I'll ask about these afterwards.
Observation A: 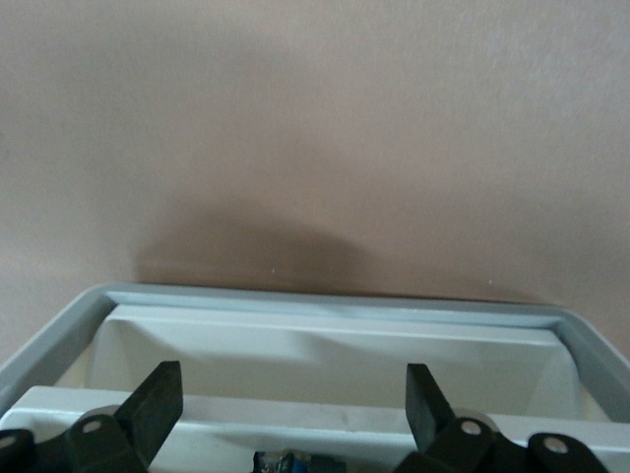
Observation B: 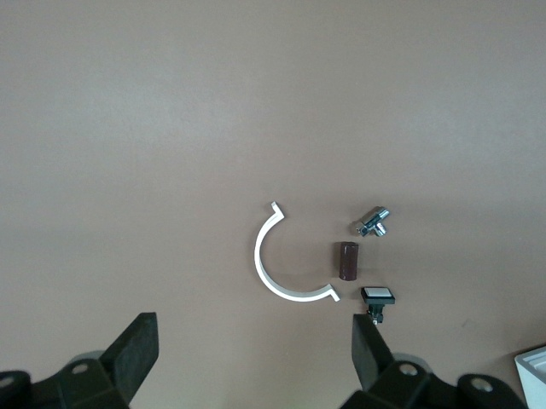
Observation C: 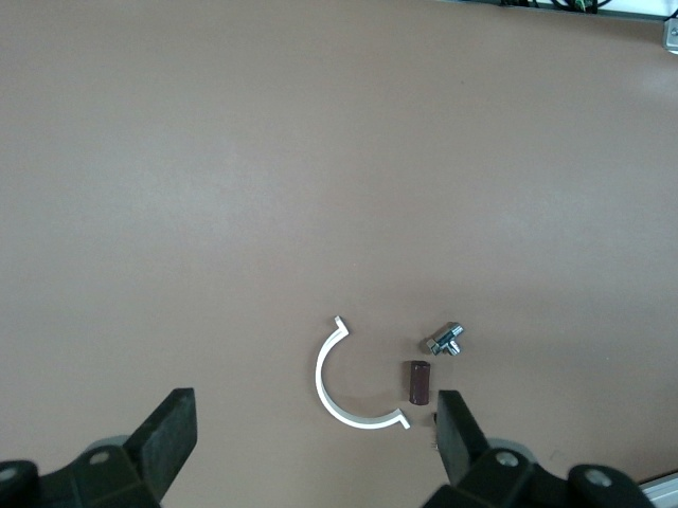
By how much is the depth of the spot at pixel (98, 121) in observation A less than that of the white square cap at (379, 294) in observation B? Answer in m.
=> 0.365 m.
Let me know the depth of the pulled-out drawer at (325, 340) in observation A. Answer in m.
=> 0.207 m.
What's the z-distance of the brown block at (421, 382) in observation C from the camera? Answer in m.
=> 0.614 m.
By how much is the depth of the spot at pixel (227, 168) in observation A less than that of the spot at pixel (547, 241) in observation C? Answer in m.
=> 0.432 m.
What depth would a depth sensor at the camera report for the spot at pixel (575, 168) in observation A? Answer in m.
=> 0.183 m.
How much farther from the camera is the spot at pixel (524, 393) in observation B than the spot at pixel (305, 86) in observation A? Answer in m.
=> 0.442 m.
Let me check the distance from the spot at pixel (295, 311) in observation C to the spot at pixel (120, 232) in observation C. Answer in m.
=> 0.289 m.
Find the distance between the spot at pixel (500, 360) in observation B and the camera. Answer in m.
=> 0.608 m.
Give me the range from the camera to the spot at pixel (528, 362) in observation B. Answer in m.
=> 0.580 m.
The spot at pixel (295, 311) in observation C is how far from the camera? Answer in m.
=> 0.627 m.
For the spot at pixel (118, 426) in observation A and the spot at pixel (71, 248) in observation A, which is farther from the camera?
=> The spot at pixel (71, 248) in observation A.
